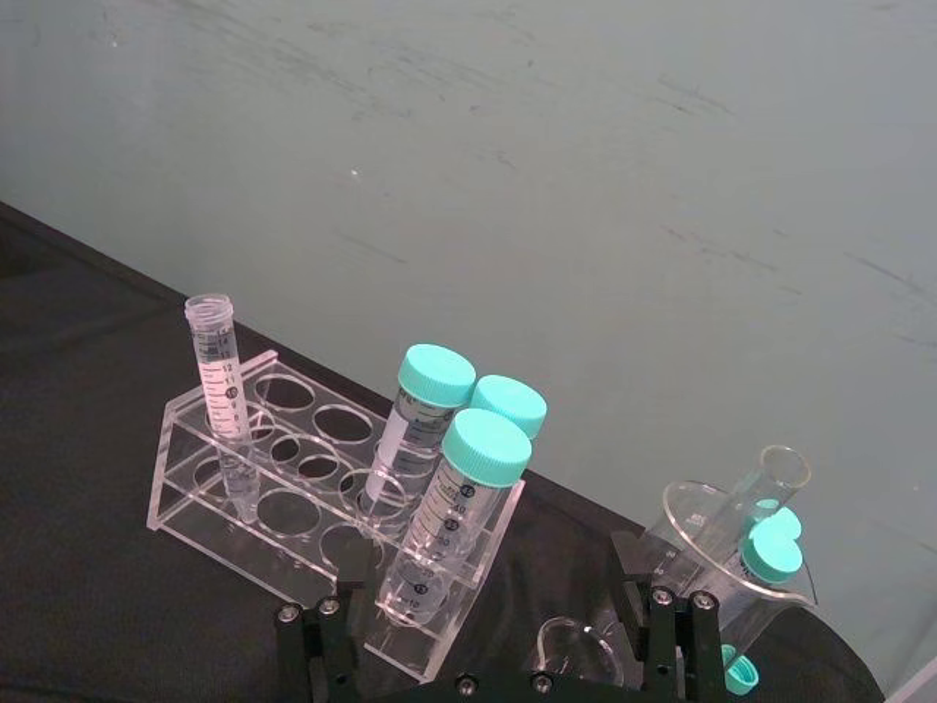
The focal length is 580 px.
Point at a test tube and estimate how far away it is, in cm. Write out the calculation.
Pixel: (210, 314)
Endpoints: (208, 412), (245, 404)
Size in pixels = √((245 - 208)² + (412 - 404)²) = 38 px
Real size ≈ 1.6 cm
Distance = focal length × real size / size in pixels = 580 × 1.6 / 38 = 24.4 cm
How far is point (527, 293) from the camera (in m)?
0.750
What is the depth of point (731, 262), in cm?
65.5
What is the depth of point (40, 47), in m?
0.813
